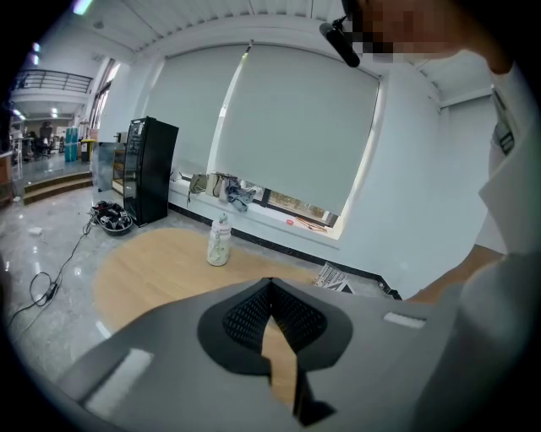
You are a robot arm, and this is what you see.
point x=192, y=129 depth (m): 1.40
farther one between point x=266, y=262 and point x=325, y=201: point x=325, y=201
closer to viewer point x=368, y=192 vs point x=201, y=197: point x=368, y=192
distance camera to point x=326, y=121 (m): 1.15
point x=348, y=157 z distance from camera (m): 1.23
